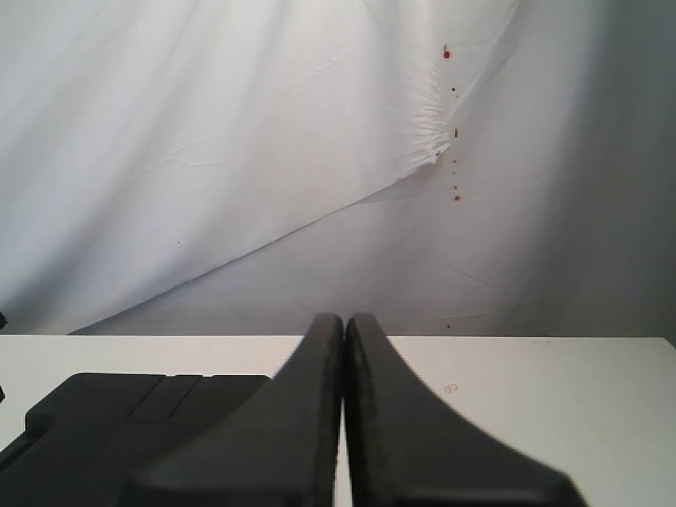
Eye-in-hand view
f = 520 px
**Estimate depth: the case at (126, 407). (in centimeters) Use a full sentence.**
From where the picture was taken, the case at (126, 407) is about 48.2 cm away.

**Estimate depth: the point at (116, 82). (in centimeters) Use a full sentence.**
From where the picture was taken, the point at (116, 82) is about 90.0 cm away.

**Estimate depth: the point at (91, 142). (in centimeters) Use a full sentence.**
From where the picture was taken, the point at (91, 142) is about 93.7 cm away.

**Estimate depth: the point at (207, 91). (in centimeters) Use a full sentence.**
From where the picture was taken, the point at (207, 91) is about 89.2 cm away.

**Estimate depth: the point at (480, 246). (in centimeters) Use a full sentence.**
From where the picture was taken, the point at (480, 246) is about 93.9 cm away.

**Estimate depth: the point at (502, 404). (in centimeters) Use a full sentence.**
From where the picture was taken, the point at (502, 404) is about 55.6 cm away.

